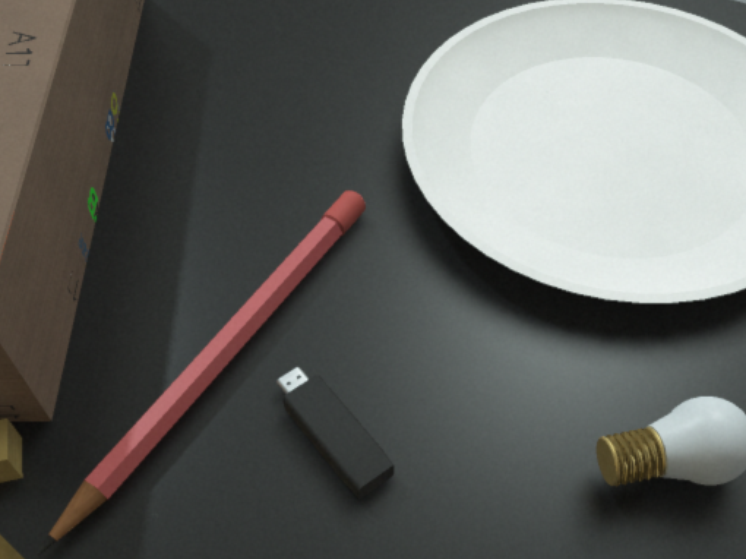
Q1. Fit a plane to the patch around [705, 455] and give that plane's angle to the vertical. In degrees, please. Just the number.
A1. 39

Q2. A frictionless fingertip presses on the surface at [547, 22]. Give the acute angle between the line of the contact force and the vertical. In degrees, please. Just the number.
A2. 25

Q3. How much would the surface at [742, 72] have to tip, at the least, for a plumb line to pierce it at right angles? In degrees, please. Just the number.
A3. 23

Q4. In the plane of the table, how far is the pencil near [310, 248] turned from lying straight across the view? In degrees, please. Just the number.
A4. 57

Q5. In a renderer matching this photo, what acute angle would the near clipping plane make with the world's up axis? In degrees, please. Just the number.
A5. 52

